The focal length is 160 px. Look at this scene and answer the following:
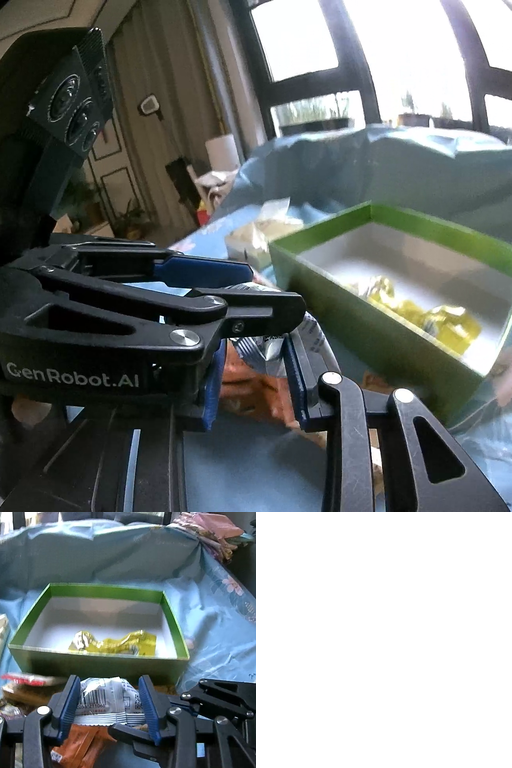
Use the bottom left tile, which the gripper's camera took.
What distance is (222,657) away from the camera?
0.327 metres

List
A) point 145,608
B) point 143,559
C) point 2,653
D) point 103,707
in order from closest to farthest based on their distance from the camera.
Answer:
point 103,707 → point 2,653 → point 145,608 → point 143,559

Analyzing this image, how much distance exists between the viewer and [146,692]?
101 mm

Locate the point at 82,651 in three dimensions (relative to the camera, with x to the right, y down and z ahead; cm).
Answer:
(-7.9, 2.0, 27.6)

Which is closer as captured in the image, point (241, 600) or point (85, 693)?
point (85, 693)

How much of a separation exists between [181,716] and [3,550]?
24.60 inches

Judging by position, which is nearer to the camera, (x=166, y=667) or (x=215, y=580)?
(x=166, y=667)

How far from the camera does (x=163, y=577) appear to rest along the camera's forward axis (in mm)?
577

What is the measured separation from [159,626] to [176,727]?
31.1 centimetres

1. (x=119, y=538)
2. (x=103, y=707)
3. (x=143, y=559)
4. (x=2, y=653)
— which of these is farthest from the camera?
(x=143, y=559)

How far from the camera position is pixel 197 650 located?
0.329 meters

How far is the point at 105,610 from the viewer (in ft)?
1.263

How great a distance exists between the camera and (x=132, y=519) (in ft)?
3.655

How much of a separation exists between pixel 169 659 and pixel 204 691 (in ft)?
0.288

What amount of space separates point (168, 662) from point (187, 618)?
221 mm

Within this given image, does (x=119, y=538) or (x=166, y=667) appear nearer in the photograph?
(x=166, y=667)

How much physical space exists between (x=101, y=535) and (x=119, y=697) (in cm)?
54.5

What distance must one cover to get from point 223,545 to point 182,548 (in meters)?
0.225

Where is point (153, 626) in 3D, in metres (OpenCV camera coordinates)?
(0.059, -0.031, 0.369)

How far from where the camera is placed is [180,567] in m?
0.608

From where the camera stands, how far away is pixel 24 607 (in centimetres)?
35.7

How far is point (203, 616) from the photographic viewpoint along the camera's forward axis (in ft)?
1.326

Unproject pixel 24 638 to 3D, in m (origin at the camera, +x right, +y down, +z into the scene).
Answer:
(-0.177, -0.003, 0.237)
